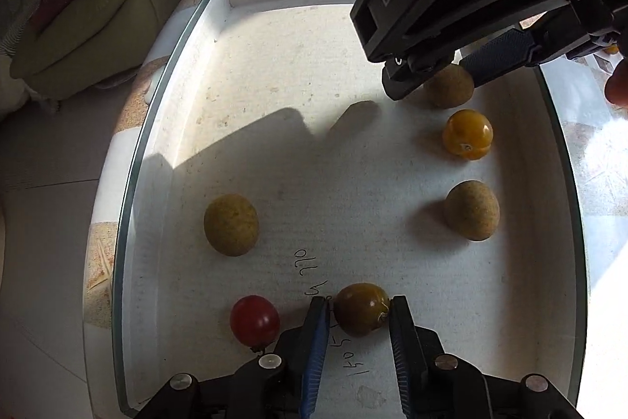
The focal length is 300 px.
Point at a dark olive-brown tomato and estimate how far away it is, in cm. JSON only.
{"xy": [361, 310], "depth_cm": 11.4}
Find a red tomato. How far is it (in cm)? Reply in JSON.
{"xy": [254, 320], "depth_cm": 11.2}
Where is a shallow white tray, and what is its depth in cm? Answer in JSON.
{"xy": [241, 58], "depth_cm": 16.5}
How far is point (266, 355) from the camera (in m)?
0.079
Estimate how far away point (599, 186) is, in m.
0.147
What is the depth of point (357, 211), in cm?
13.9
